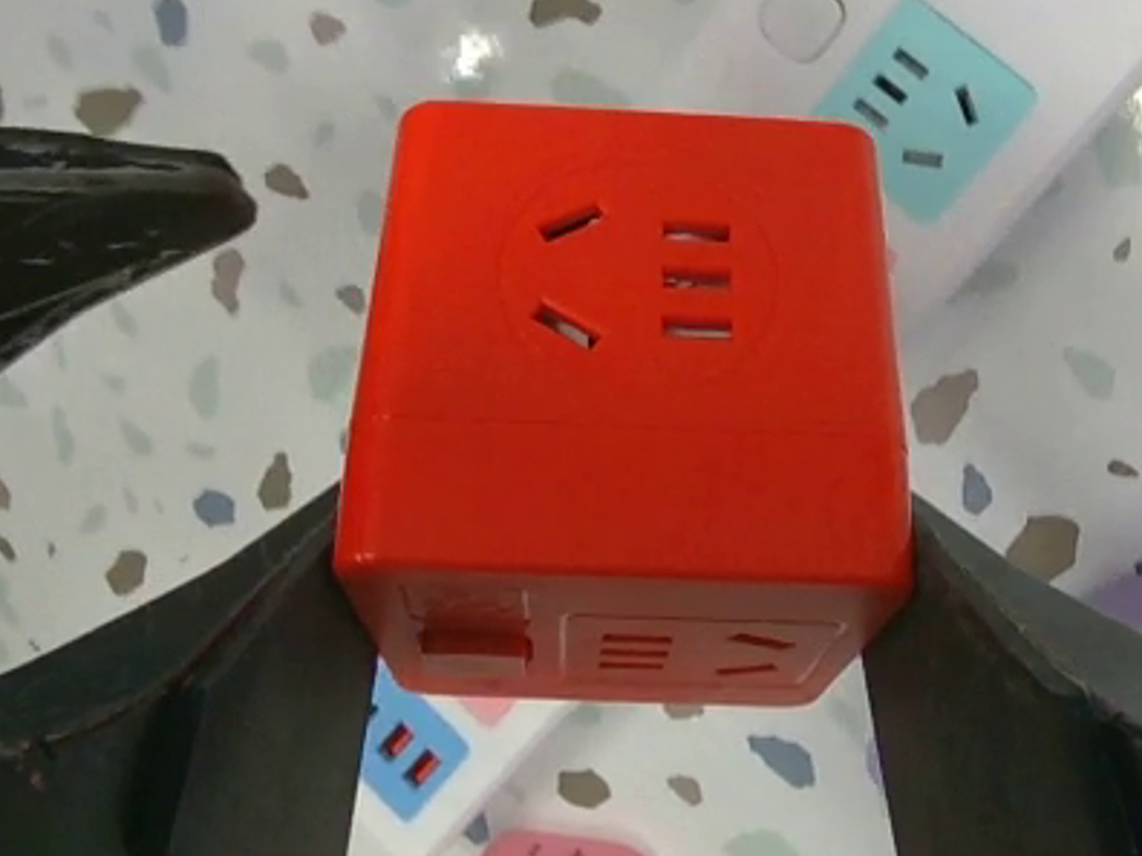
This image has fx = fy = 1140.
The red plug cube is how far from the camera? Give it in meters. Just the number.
0.115
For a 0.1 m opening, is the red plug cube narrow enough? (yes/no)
Yes.
